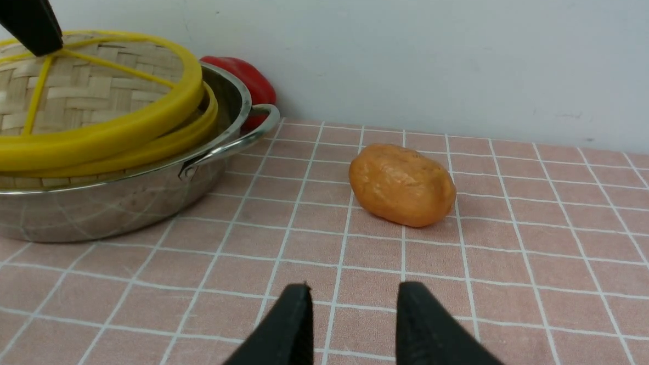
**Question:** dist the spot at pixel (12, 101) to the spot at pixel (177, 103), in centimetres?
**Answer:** approximately 12.9 cm

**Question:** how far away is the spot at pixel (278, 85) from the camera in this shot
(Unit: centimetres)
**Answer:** approximately 60.4 cm

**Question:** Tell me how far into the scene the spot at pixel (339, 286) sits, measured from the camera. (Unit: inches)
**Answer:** approximately 14.4 in

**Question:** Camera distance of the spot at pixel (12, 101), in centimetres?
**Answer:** approximately 40.0 cm

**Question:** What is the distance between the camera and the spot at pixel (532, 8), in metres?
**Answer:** approximately 0.504 m

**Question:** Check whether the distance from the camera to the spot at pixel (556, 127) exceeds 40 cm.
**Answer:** yes

